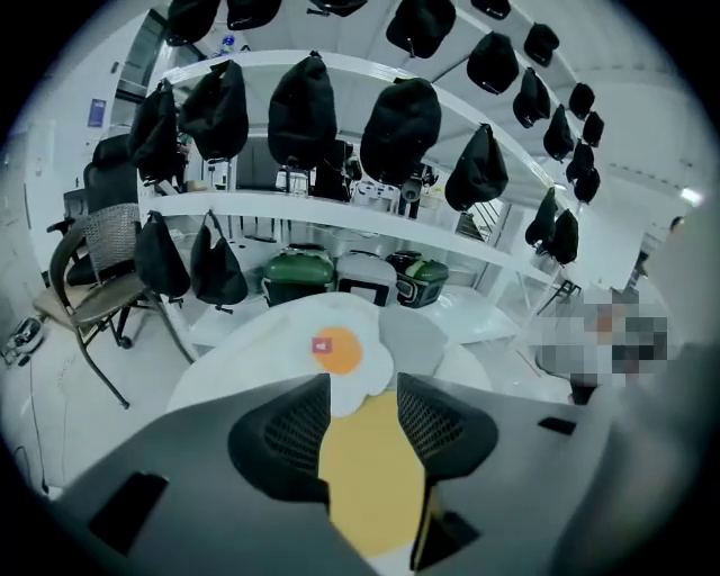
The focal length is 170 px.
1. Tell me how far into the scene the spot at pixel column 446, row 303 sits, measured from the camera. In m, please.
I'd estimate 1.066 metres.
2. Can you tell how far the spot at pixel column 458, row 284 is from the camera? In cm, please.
Looks like 139.2 centimetres.
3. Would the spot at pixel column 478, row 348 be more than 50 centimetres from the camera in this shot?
yes
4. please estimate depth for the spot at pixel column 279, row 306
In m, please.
About 0.464 metres.
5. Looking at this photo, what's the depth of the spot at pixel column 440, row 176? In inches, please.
Depth: 109.2 inches.
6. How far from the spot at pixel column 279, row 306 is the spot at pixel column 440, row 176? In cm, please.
~369.2 centimetres
